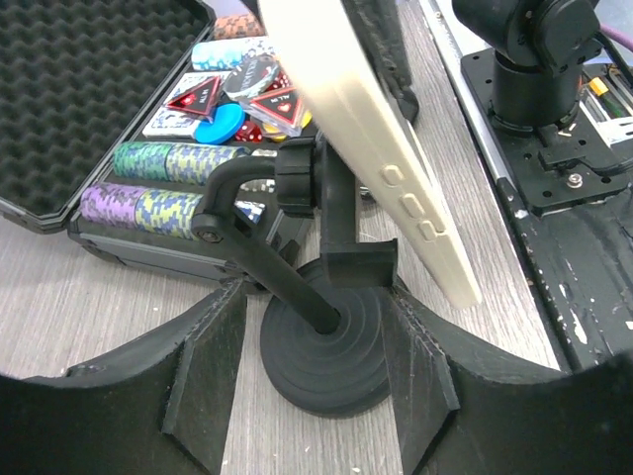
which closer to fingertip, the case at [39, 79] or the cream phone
cream phone
